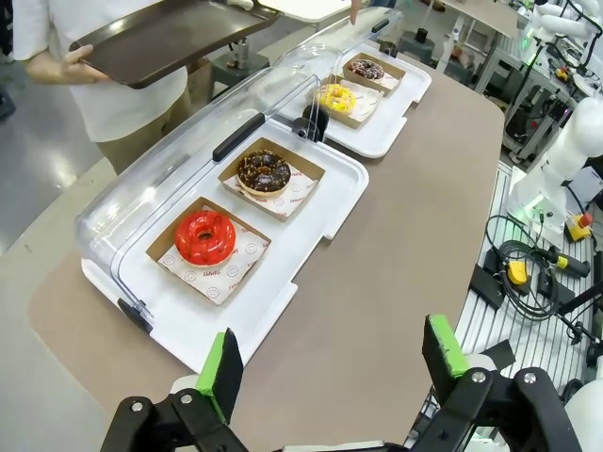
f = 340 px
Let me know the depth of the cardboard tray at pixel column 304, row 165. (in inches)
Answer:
24.0 in
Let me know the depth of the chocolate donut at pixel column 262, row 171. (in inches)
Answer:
22.7 in
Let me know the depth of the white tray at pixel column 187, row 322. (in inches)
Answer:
17.8 in
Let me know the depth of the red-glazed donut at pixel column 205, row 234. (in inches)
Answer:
19.7 in
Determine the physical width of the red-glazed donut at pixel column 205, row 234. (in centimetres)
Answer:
8.9 cm
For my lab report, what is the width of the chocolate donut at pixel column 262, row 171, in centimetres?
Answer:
9.1 cm
